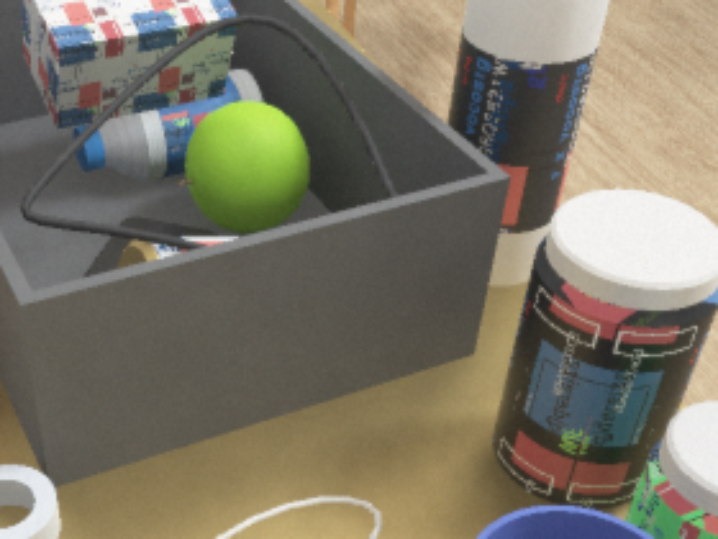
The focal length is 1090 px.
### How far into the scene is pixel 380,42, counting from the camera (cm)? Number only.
285.9

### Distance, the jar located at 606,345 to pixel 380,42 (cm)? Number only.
244.4

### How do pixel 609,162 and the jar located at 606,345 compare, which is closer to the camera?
jar located at 606,345

